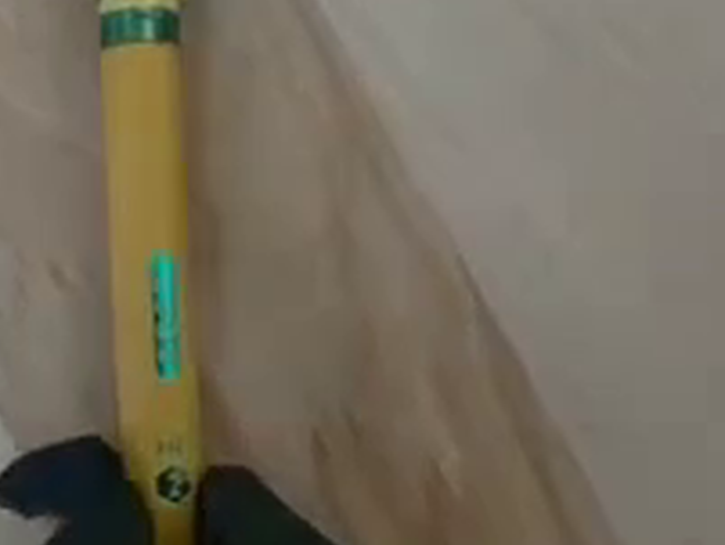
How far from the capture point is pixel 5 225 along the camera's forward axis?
89 millimetres

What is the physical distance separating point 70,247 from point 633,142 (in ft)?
0.133

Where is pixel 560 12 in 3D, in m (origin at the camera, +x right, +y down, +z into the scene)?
(0.013, -0.017, 0.085)

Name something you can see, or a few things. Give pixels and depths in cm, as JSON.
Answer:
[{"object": "yellow pencil", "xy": [146, 214], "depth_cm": 8.4}]

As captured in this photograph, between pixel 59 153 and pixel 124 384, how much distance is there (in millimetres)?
19

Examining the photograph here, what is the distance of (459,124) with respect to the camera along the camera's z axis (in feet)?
0.281

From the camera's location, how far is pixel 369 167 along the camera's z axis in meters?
0.086

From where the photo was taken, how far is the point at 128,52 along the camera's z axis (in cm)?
8.4

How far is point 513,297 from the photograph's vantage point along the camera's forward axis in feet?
0.282

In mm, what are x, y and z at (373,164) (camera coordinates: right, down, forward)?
(0, -8, 86)

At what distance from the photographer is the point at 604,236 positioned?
8.5 cm

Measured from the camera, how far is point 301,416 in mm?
87

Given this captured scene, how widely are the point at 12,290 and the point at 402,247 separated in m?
0.030

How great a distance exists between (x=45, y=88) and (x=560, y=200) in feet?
0.127

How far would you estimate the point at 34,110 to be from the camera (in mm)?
88
